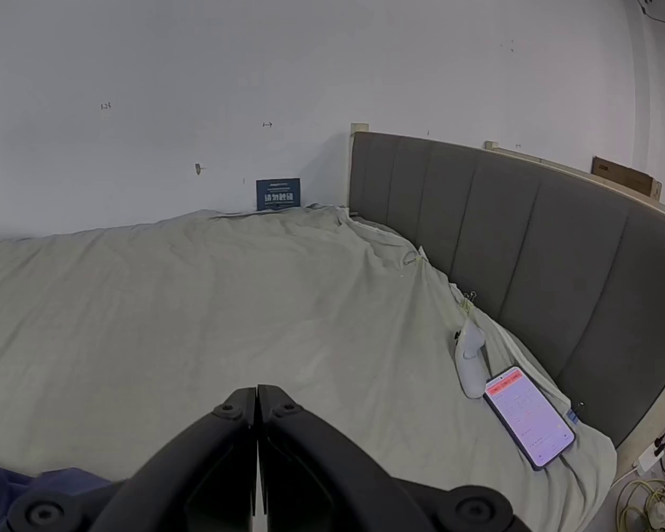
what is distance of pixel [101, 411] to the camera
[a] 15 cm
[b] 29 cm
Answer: [b] 29 cm
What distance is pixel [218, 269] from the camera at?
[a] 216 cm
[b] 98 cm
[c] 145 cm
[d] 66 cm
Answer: [d] 66 cm
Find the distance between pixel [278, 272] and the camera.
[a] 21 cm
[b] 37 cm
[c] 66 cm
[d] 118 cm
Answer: [c] 66 cm
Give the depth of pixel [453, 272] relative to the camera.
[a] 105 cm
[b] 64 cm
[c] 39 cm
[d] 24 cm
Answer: [b] 64 cm
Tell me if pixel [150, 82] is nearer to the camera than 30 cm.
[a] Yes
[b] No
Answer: [b] No
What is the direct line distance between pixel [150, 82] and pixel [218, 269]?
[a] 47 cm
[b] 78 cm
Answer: [b] 78 cm
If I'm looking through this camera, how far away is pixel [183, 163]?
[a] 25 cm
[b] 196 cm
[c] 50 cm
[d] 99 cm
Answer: [d] 99 cm
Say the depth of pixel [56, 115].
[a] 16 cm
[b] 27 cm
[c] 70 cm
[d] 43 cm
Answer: [c] 70 cm
